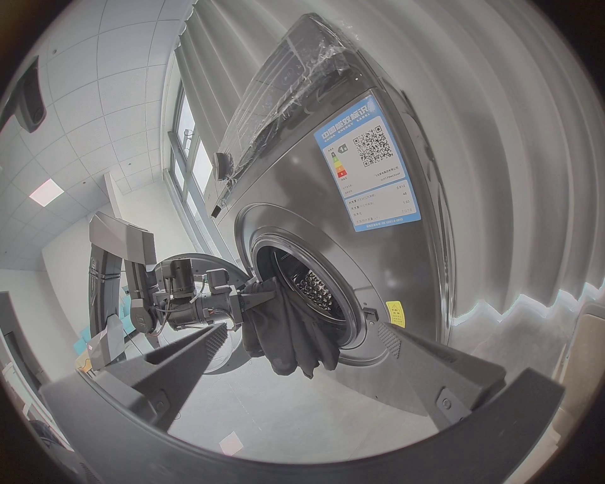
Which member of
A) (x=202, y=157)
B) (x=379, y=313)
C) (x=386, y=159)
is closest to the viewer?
(x=386, y=159)

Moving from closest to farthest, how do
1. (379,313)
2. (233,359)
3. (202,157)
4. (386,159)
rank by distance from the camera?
(386,159)
(379,313)
(233,359)
(202,157)

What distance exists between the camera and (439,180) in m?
0.106

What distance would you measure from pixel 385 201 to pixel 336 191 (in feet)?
0.166

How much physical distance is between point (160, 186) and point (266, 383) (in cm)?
451.9

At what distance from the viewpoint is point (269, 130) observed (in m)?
0.167

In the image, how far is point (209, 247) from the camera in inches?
135.32

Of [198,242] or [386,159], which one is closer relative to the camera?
[386,159]

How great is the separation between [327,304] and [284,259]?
0.695 ft

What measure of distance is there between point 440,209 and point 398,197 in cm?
4.0

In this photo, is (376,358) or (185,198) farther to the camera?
(185,198)

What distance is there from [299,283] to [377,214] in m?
0.486

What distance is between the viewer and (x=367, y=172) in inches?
5.08

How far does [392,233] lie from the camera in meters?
0.140

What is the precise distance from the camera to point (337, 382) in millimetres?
512

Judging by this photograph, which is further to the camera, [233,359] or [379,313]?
[233,359]

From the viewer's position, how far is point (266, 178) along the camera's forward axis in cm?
22.0

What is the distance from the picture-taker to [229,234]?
0.465 meters

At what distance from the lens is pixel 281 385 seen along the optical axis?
0.583m

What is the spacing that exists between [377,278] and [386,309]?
2.01 inches

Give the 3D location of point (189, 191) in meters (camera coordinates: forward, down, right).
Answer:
(2.296, -0.824, -1.846)

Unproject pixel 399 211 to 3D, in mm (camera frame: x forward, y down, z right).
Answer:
(126, -26, 82)

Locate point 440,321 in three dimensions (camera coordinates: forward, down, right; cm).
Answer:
(14.0, 9.1, 15.8)
